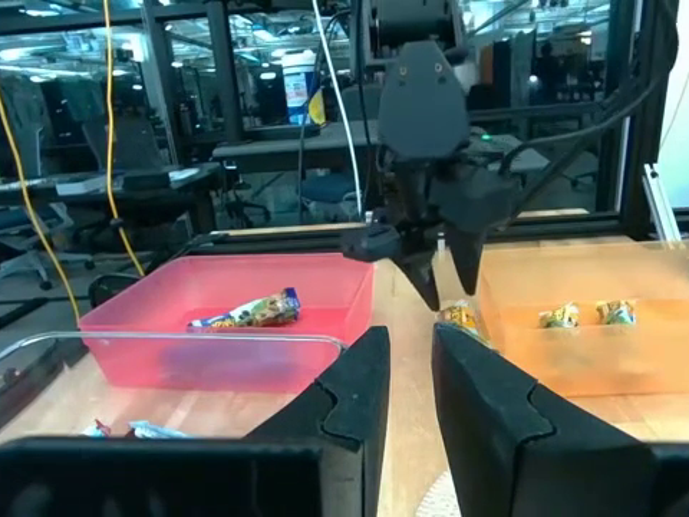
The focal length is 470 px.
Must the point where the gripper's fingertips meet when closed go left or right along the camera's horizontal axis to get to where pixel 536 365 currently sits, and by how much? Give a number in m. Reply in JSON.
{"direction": "right", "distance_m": 0.136}

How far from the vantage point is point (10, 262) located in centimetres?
239.7

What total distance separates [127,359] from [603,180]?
0.797m

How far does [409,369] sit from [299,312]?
0.172 meters

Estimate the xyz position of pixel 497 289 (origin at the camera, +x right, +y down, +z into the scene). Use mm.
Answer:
(173, 35, 516)

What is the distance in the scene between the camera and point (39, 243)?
2349 mm

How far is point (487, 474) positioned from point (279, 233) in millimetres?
796

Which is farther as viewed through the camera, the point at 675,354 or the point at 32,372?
the point at 32,372

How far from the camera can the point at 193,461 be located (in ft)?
0.114

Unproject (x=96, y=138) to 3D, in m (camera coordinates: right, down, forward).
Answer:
(-0.931, -0.452, 1.798)

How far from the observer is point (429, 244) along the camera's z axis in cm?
39.1

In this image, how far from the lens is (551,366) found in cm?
35.8

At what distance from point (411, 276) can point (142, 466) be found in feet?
1.244

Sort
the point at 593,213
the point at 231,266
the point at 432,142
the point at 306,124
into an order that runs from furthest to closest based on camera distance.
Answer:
1. the point at 306,124
2. the point at 593,213
3. the point at 231,266
4. the point at 432,142

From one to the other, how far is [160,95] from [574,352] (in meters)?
2.538

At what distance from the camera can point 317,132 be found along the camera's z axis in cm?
106.3

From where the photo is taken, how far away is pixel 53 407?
16.99 inches

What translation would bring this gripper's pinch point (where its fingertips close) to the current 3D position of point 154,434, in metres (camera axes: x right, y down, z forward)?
(-0.146, 0.101, 0.215)

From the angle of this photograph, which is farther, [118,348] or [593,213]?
[593,213]

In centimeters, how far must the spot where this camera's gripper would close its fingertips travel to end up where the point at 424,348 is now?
36.7

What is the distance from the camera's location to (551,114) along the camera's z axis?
9.687 feet

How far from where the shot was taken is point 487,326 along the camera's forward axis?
46.5cm

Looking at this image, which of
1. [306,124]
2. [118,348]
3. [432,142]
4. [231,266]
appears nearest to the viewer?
[432,142]

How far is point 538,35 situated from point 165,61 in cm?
225.7

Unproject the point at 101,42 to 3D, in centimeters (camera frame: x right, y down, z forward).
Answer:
(-126.0, -112.2, 247.5)

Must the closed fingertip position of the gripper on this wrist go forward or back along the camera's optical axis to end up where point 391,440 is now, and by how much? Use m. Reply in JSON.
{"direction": "forward", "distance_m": 0.237}

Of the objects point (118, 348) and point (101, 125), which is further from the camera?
point (101, 125)
